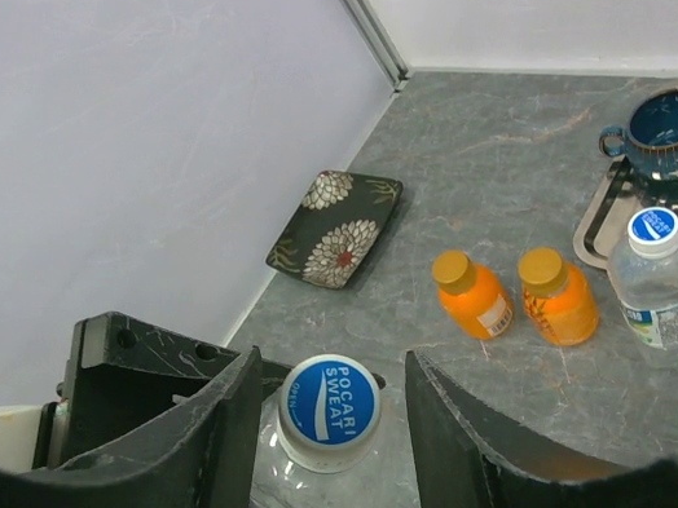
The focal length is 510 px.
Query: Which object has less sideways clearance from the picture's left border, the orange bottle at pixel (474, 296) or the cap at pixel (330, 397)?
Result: The cap.
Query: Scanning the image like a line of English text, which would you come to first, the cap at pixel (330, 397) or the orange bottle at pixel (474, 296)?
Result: The cap.
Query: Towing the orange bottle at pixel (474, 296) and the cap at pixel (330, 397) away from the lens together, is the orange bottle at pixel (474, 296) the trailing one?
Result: No.
